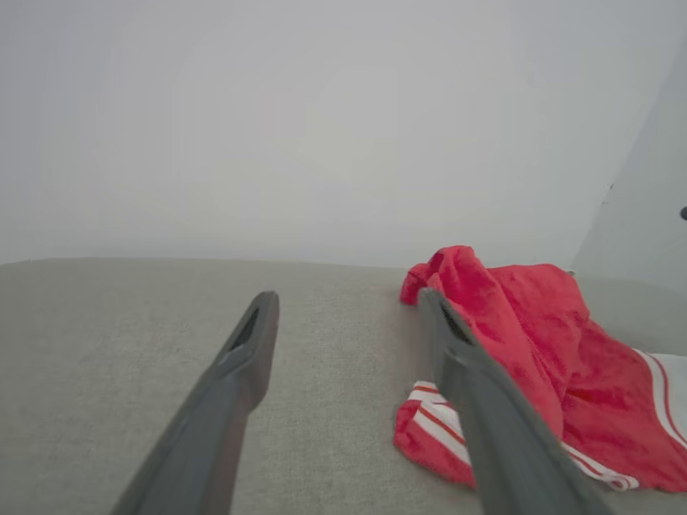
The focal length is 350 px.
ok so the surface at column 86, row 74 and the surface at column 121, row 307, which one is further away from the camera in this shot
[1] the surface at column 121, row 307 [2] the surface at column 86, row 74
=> 2
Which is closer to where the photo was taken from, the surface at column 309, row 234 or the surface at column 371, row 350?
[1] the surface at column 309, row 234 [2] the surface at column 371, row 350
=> 2
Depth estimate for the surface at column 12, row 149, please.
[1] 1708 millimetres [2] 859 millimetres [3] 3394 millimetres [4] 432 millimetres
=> 4
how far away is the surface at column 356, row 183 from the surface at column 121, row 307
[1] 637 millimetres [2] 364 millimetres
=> 2
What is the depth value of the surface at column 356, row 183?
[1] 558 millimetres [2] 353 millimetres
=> 1
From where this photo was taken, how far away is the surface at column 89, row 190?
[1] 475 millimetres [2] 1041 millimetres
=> 1
